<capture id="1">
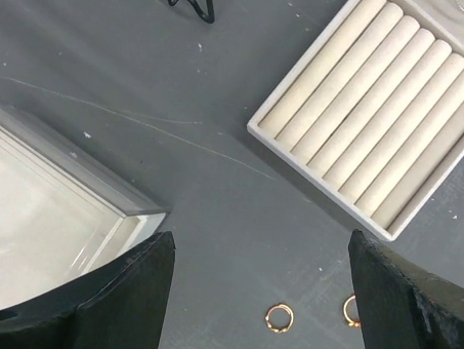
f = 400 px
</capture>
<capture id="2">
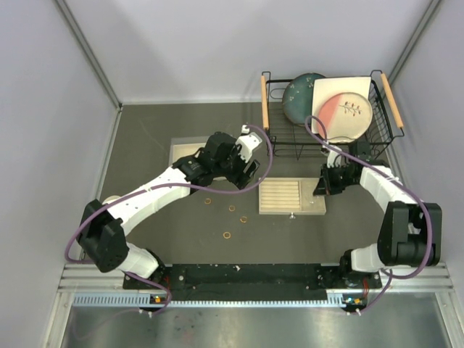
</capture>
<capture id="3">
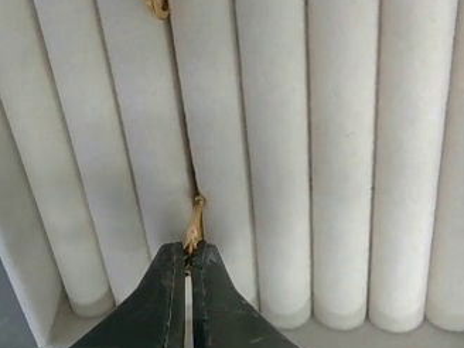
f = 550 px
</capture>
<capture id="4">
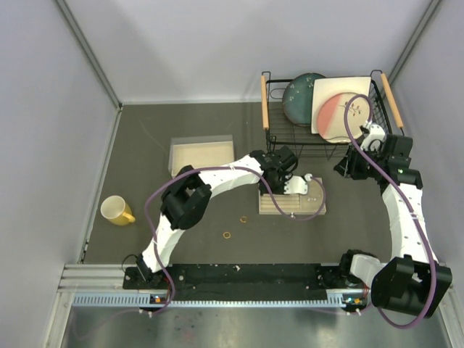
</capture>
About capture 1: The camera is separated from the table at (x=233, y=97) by 13 in.
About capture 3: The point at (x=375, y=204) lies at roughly 6 in from the camera.
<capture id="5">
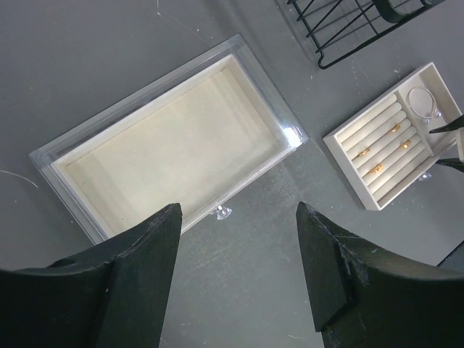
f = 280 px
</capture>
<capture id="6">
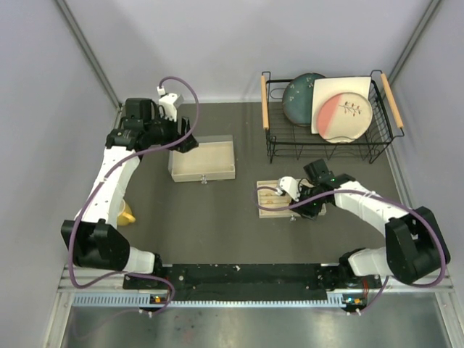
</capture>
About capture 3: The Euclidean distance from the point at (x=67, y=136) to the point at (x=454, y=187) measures 4 in.
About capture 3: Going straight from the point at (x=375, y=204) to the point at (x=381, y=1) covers 2 in.
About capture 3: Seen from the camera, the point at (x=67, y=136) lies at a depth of 6 in.
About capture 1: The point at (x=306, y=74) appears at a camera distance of 12 in.
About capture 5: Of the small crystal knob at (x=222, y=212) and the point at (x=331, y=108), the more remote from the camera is the point at (x=331, y=108).
